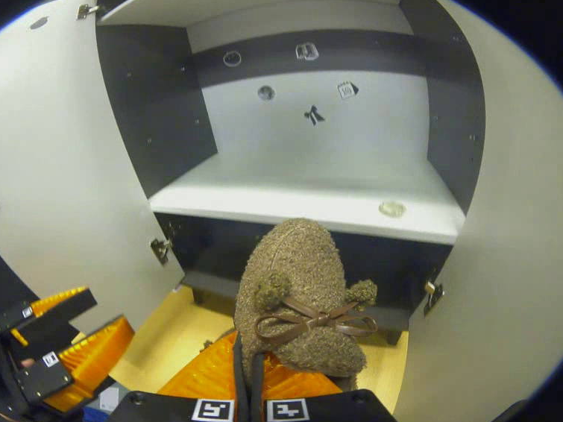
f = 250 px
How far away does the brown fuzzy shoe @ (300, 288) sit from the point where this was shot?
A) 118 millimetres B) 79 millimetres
A
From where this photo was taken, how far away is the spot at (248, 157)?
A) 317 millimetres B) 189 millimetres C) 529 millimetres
C
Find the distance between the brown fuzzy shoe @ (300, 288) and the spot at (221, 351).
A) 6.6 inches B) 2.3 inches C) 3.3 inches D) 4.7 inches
B
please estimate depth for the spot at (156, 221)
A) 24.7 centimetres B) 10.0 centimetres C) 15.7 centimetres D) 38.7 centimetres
D
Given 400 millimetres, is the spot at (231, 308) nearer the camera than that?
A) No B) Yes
A
